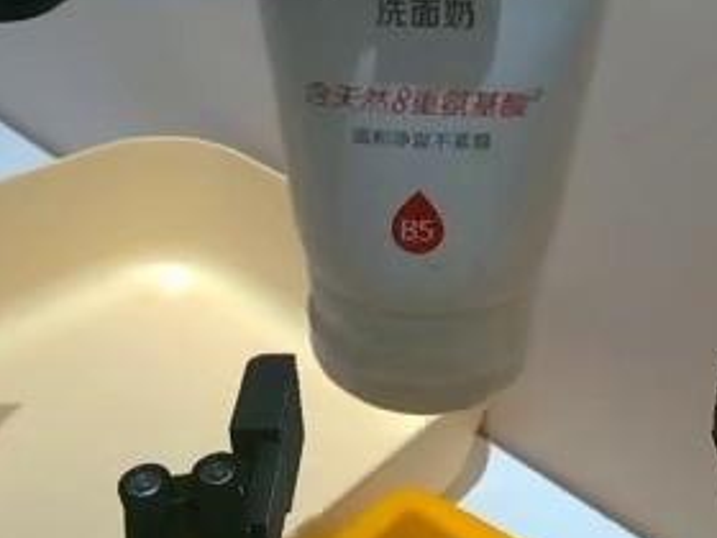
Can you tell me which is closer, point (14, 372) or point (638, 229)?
point (638, 229)

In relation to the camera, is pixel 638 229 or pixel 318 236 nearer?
pixel 318 236

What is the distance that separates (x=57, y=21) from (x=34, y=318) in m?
0.210

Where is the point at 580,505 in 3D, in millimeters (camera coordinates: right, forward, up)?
(104, 473, -110)

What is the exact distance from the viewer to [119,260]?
567 millimetres

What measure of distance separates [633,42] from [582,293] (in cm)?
11.5

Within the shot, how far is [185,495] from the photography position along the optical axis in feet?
0.500

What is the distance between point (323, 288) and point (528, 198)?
4.5cm

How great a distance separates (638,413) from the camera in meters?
0.435

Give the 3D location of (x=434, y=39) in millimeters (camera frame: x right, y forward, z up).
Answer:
(12, 152, 35)

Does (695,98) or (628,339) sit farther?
(628,339)

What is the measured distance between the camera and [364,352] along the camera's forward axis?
199 millimetres

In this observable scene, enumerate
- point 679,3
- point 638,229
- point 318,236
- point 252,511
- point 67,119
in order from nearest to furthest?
1. point 252,511
2. point 318,236
3. point 679,3
4. point 638,229
5. point 67,119

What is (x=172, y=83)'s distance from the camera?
578mm

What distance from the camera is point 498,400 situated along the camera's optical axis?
49.0 centimetres

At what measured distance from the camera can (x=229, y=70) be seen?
54.1 cm

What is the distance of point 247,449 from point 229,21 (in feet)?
1.323

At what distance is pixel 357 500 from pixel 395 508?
0.014 m

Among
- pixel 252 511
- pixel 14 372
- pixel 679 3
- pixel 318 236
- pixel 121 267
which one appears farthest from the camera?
pixel 121 267

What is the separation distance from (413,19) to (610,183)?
26.7cm

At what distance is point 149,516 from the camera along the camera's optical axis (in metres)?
0.150

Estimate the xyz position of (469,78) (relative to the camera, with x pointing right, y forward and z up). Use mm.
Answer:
(18, 156, 30)

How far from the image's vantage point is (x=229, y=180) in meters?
0.553
